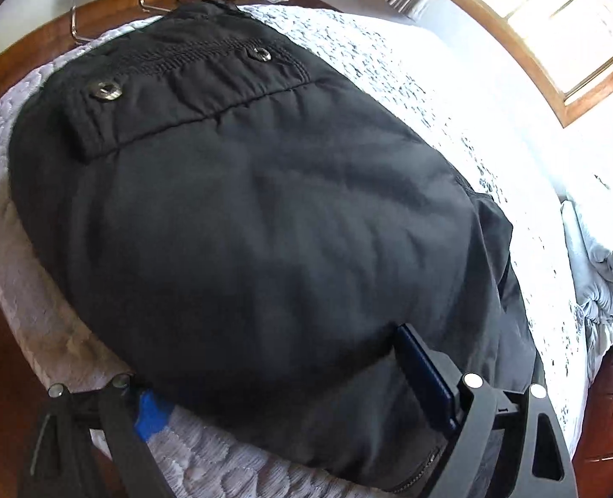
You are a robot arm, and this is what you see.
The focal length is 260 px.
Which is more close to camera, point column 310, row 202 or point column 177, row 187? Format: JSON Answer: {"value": "point column 177, row 187"}
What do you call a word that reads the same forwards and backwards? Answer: a palindrome
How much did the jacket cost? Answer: can't tell from a photo
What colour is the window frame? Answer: The window frame is brown.
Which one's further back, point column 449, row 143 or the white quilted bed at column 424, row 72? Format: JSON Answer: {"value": "white quilted bed at column 424, row 72"}
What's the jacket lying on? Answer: a pale quilted bed cover
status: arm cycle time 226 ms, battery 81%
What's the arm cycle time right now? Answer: The arm cycle time is 226 ms.
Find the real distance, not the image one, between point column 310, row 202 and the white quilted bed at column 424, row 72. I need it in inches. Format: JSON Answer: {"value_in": 25.7}
